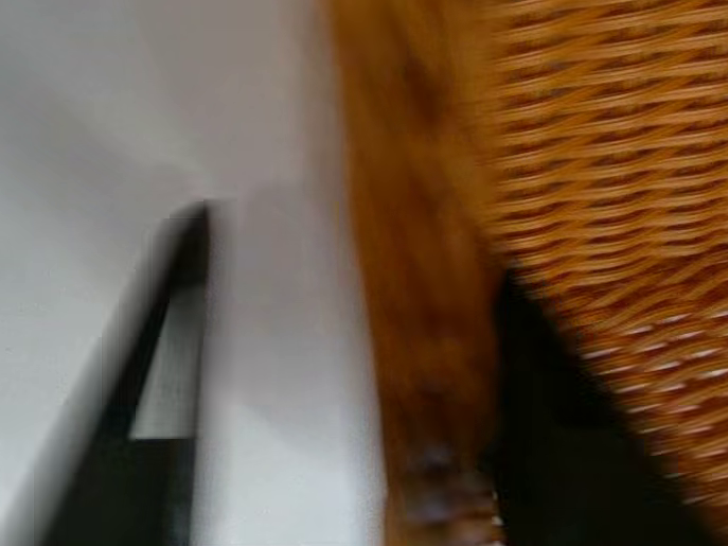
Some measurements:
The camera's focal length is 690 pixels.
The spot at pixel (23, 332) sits 0.156 metres from the camera.
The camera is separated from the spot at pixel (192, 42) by 0.135 metres.
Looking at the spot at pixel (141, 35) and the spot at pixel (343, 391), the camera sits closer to the spot at pixel (141, 35).
